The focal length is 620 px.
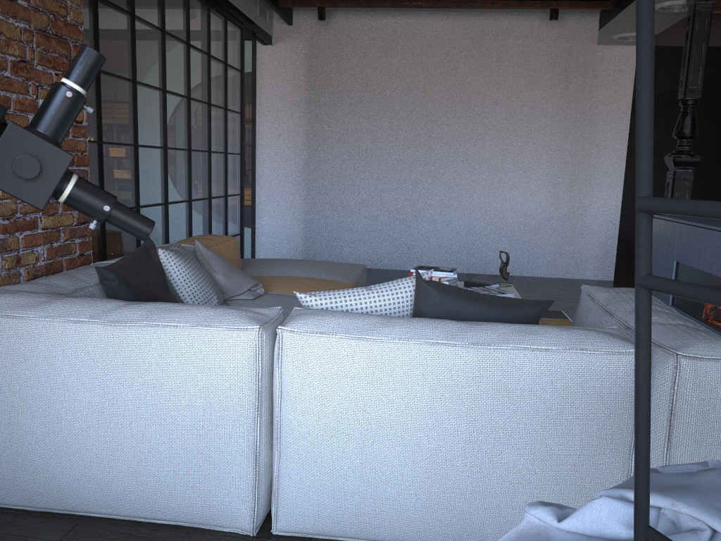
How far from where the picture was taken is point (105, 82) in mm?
3406

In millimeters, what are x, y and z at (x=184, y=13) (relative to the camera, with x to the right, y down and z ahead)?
(-1244, -1851, 4422)

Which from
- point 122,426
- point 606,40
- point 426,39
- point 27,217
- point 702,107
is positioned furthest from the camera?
point 702,107

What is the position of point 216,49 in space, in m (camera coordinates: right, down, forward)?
(-1.18, -1.83, 5.10)

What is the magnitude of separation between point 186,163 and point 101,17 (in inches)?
54.3

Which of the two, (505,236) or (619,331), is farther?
(505,236)

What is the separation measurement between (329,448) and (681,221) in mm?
3229

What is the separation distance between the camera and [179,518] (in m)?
1.90

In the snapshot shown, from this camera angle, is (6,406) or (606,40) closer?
(6,406)

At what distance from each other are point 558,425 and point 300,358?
28.7 inches

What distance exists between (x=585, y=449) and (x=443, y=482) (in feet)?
1.30

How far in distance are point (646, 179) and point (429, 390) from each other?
52.5 inches

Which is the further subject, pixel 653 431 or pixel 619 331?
pixel 619 331

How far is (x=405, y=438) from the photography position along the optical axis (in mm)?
1730

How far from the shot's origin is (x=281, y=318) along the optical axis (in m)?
1.97

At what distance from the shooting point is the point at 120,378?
1813mm

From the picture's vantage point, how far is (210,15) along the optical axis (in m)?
4.93

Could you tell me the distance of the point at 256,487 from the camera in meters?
1.86

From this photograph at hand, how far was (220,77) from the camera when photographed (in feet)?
17.1

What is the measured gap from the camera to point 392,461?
174 centimetres

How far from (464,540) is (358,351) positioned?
2.06ft

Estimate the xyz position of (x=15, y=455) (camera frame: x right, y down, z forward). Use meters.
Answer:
(-1.04, 0.54, 1.88)

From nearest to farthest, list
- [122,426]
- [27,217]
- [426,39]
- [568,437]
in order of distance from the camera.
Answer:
[568,437]
[122,426]
[27,217]
[426,39]
